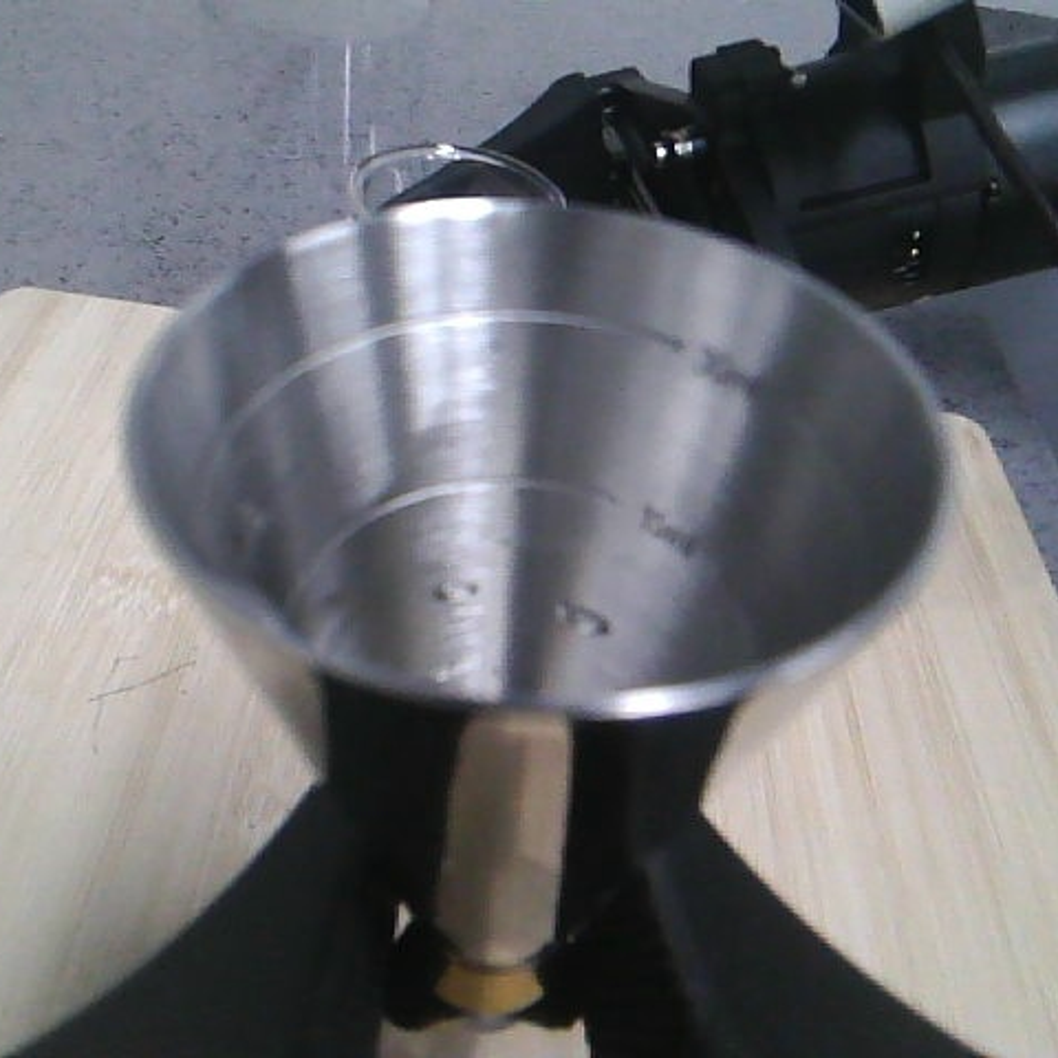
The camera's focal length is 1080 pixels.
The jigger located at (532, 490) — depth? around 4.0in
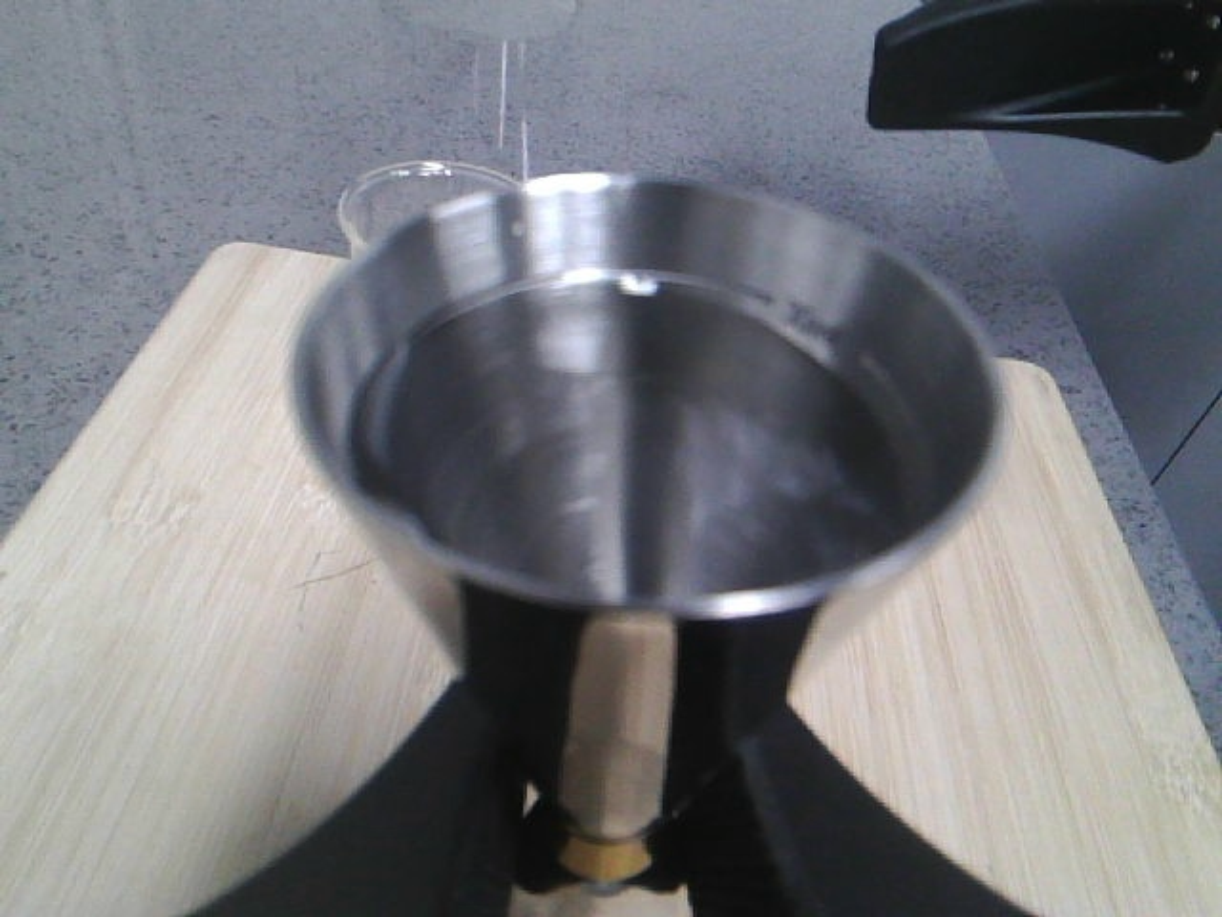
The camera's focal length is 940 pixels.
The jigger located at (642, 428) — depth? around 4.0in
